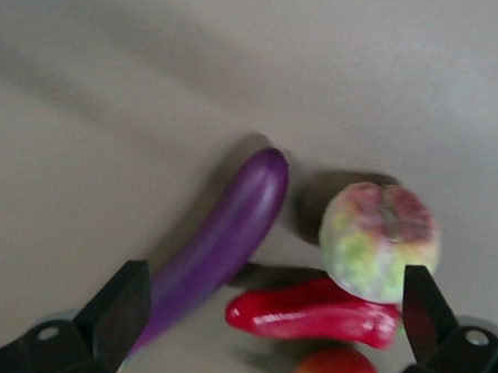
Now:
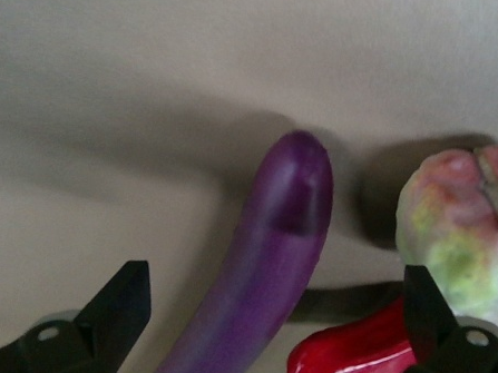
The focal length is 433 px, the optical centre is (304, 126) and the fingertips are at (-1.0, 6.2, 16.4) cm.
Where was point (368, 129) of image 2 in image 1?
[317, 156]
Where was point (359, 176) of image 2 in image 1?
[303, 187]
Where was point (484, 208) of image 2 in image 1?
[378, 221]
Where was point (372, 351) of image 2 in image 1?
[289, 308]
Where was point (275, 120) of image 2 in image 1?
[257, 137]
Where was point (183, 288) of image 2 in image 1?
[159, 244]
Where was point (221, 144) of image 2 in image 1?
[216, 146]
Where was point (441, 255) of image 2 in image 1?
[346, 244]
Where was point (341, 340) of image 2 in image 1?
[268, 298]
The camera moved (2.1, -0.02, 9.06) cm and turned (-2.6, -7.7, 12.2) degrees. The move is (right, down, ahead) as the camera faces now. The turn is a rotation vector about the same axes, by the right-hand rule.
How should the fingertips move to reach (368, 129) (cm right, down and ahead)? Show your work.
Same point in image 1: (317, 156)
Lens distortion: small
Corrected for the turn = (317, 156) rotated by (2.6, 7.7, -12.2) degrees = (379, 127)
Shift in x = 379 - 368 = 11 px
Pixels from centre = 379 - 304 = 75 px
Depth = (focal length * move right - pixels from centre * move ahead) / shift = (433 * 2.1 - 75 * 9.06) / 11 = (909.3 - 679.5) / 11 = 229.8 / 11 = 20.9 cm
Right of the camera = (x - centre x) * depth / focal length = (368 - 304) * 20.9 / 433 = 3.1 cm
Down from the camera = (y - centre y) * depth / focal length = (129 - 126) * 20.9 / 433 = 0.1 cm
Offset = (right, down, depth) - fingertips = (3.1, 0.1, 20.9) - (-1.0, 6.2, 16.4) = (4.1, -6.1, 4.5) cm
Between the fingers? no
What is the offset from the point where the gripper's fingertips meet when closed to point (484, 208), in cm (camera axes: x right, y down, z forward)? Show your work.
Same point in image 1: (378, 221)
Lens distortion: small
Corrected for the turn = (378, 221) rotated by (2.6, 7.7, -12.2) degrees = (456, 179)
Shift in y = 179 - 208 = -29 px
Pixels from centre = 179 - 126 = 53 px
Depth = (focal length * move down - pixels from centre * move ahead) / shift = (433 * (-0.02) - 53 * 9.06) / (-29) = (-8.66 - 480.18) / (-29) = -488.84 / (-29) = 16.9 cm
Right of the camera = (x - centre x) * depth / focal length = (484 - 304) * 16.9 / 433 = 7.0 cm
Down from the camera = (y - centre y) * depth / focal length = (208 - 126) * 16.9 / 433 = 3.2 cm
Offset = (right, down, depth) - fingertips = (7.0, 3.2, 16.9) - (-1.0, 6.2, 16.4) = (8.0, -3.0, 0.5) cm
Between the fingers? no
